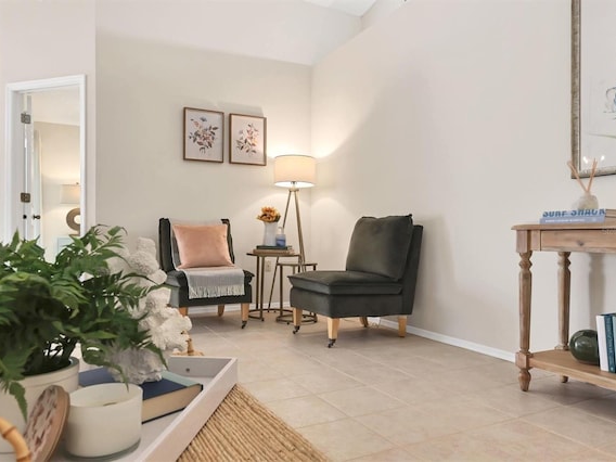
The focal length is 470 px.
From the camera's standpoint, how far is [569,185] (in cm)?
258

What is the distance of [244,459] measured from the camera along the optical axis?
1072 millimetres

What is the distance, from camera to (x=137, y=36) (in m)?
4.30

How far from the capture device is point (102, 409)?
2.80 ft

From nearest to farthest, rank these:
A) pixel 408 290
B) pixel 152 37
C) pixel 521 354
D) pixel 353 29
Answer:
pixel 521 354
pixel 408 290
pixel 152 37
pixel 353 29

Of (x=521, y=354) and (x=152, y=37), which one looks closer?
(x=521, y=354)

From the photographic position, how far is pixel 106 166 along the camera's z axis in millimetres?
4150

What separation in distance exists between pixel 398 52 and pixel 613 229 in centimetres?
247

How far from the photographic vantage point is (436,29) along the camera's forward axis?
350 centimetres

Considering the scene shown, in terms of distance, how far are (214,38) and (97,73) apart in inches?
47.8

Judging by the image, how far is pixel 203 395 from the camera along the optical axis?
1143 mm

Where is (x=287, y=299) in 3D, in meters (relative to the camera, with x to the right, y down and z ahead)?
(-0.22, 0.73, 4.98)

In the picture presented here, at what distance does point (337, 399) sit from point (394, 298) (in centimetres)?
132

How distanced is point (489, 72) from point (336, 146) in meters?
1.84

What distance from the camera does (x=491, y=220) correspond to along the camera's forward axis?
3.03 meters

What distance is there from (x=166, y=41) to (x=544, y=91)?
11.1 feet

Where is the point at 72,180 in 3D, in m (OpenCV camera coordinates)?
(-3.35, -0.72, 6.53)

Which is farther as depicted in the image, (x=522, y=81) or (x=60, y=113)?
(x=60, y=113)

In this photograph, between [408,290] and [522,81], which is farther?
[408,290]

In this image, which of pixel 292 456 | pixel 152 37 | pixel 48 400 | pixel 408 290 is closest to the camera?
pixel 48 400

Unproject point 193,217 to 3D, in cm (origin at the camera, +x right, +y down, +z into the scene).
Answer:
(-112, -13, 453)

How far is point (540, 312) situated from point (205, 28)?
12.9ft

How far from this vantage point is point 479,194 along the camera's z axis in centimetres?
312
